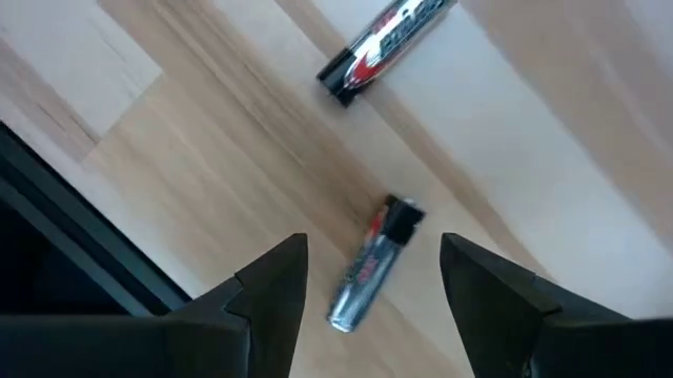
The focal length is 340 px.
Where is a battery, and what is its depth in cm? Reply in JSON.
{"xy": [374, 266], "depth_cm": 11.7}
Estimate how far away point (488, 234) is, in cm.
12.5
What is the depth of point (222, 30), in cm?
11.5
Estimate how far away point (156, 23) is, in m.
0.115
